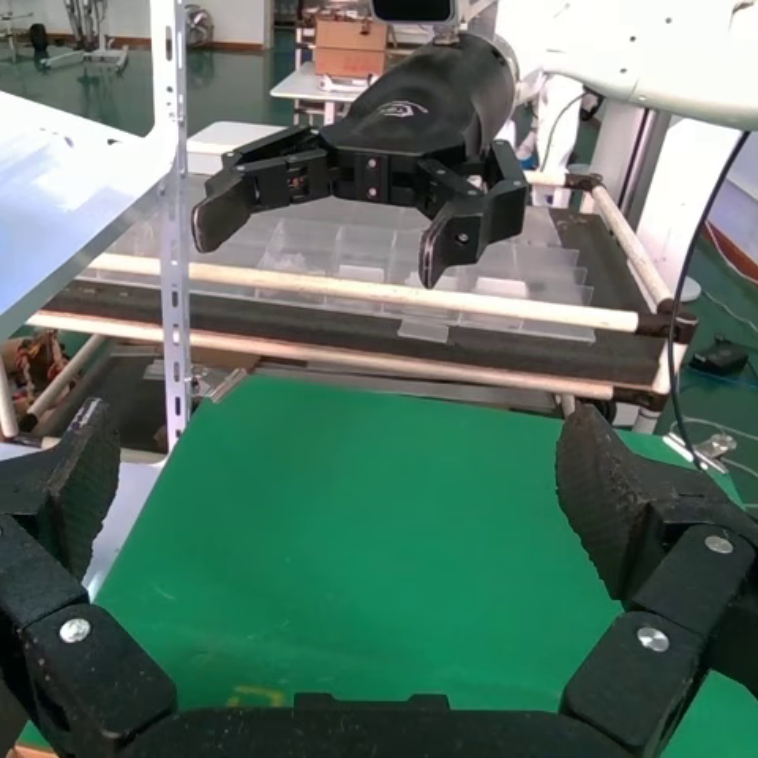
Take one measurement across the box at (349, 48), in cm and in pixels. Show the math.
Real size ≈ 32.3 cm
Edge pixels: (316, 47), (386, 50)
Size in pixels = √((386 − 316)² + (50 − 47)²) = 70 px
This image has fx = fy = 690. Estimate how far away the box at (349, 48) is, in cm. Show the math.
Depth = focal length × real size / size in pixels = 690 × 32.3 / 70 = 318.4 cm
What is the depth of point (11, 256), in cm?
42.9
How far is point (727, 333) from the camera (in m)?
2.603
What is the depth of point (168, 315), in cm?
69.5
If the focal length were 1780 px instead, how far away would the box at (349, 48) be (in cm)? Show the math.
Depth = focal length × real size / size in pixels = 1780 × 32.3 / 70 = 821.3 cm
